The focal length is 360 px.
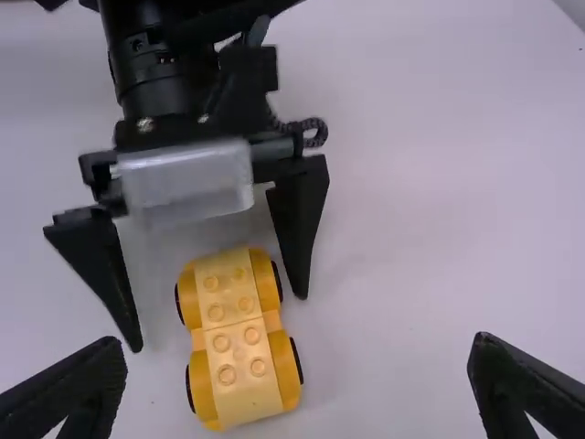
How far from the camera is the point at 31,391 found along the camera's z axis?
6.5cm

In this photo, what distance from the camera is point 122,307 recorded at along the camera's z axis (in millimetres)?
179

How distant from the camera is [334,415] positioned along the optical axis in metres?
0.20

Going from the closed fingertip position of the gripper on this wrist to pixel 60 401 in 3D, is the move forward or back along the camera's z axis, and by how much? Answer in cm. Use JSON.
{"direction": "back", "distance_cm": 2.4}

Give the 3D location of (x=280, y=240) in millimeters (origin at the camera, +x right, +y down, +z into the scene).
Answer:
(-9, 10, 228)

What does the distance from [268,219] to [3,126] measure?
0.23 m

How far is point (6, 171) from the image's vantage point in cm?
26.4

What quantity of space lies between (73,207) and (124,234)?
45 mm

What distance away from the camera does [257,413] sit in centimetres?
18.1

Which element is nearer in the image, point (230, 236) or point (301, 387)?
point (301, 387)

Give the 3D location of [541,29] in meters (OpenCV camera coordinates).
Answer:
(0.257, -0.201, 0.368)

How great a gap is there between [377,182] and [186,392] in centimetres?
19.4

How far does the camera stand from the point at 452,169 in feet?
0.93

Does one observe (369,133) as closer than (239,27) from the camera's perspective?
No

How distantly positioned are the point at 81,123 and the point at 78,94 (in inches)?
1.31

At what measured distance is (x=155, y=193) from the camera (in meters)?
0.13

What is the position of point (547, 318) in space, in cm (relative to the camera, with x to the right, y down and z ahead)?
(16.8, 6.3, 23.6)

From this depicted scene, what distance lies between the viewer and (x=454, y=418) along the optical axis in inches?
8.16

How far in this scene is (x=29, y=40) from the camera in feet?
1.06

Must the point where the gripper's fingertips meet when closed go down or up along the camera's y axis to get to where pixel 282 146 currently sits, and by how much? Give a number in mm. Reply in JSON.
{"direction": "up", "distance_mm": 73}

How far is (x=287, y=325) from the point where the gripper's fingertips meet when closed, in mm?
134

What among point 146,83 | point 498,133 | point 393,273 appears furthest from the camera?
point 498,133

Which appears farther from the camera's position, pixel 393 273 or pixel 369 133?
pixel 369 133

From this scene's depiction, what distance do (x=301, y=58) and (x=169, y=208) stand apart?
0.25 metres

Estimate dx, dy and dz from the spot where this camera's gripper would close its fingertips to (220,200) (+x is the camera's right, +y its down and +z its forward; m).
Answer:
(-0.027, -0.043, 0.037)

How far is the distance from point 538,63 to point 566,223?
6.93 inches

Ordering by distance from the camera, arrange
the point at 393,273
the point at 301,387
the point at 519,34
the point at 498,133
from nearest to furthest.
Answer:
the point at 301,387, the point at 393,273, the point at 498,133, the point at 519,34
